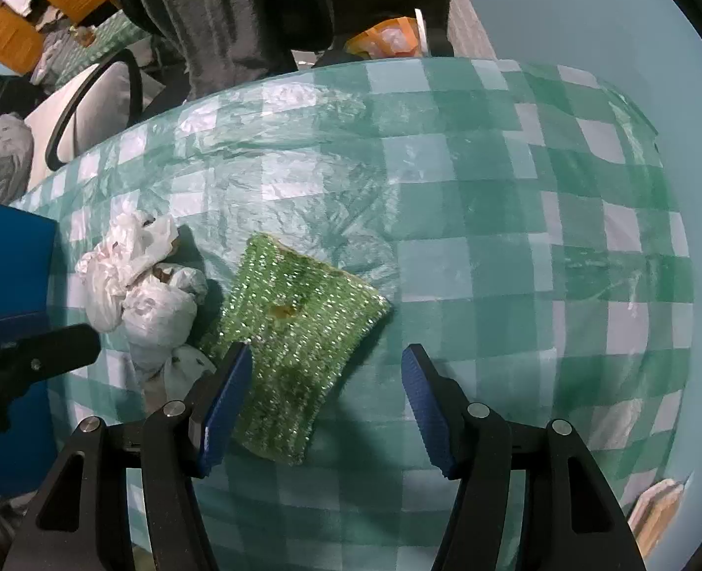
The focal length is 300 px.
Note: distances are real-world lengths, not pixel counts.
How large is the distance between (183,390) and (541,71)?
295 mm

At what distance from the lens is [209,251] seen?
0.16 metres

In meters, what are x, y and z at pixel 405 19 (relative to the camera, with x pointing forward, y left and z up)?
(0.503, -0.145, 0.617)

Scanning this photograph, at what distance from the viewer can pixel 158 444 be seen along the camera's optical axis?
56 mm

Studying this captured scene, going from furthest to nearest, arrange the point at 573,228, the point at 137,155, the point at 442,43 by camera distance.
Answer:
1. the point at 442,43
2. the point at 137,155
3. the point at 573,228

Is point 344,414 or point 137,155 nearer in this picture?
point 344,414

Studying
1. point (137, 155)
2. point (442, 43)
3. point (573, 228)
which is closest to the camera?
point (573, 228)

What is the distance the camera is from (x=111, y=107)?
2.261 feet

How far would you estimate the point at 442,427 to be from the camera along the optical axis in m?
0.07

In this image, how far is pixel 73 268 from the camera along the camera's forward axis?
18.5 cm

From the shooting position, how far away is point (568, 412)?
125 millimetres

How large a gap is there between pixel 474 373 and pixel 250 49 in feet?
1.57

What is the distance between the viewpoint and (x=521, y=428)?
0.07m

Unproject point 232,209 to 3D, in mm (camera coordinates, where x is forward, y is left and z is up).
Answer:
(163, 68, 44)

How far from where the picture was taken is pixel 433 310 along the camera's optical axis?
0.468ft

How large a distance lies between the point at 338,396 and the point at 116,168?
0.24 meters

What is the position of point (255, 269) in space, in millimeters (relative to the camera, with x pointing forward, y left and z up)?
(149, 48, 8)

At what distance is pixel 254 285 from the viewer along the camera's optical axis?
0.15 m

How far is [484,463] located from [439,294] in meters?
0.09

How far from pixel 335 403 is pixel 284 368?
3.1cm

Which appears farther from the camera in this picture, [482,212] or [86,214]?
[86,214]

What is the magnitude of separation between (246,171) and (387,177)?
0.08 m

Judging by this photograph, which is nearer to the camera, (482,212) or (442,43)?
(482,212)
